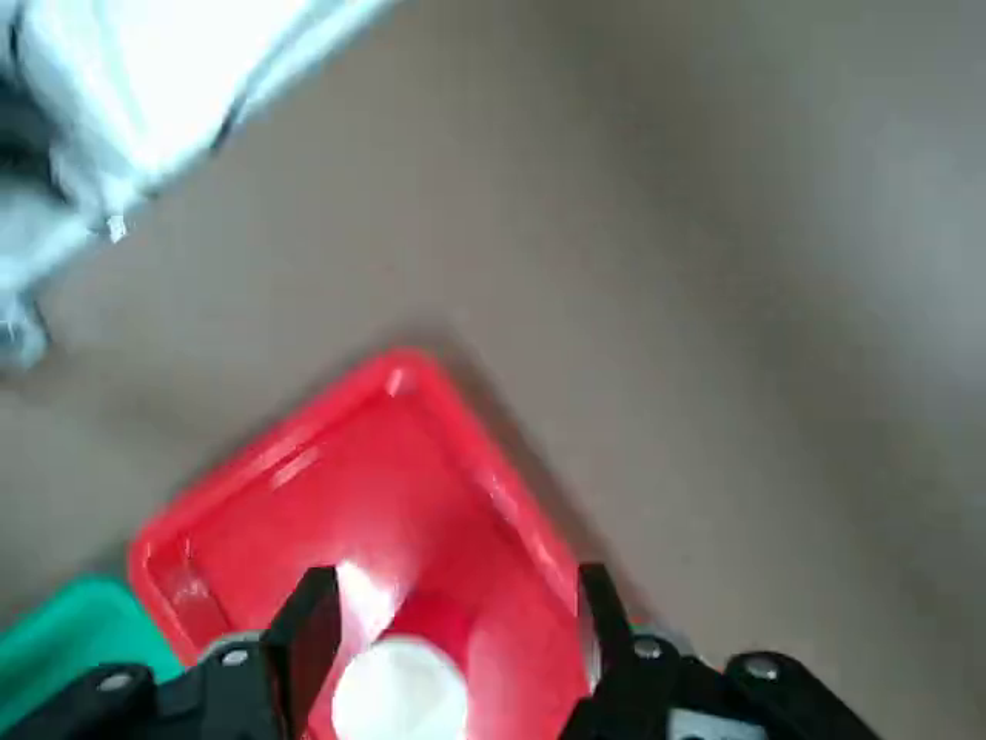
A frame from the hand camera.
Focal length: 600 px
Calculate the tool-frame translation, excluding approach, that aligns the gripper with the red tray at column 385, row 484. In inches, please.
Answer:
The gripper should go 2.7 in to the left and 2.1 in down.
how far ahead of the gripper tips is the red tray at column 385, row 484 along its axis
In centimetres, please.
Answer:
About 25.4 cm along the axis.
